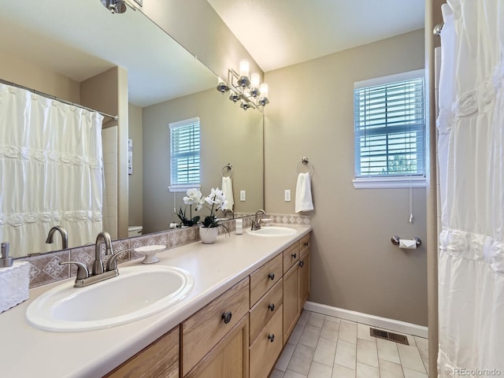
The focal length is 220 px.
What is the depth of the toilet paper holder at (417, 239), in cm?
186.7
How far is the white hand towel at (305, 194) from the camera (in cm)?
217.4
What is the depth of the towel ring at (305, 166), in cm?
226.1
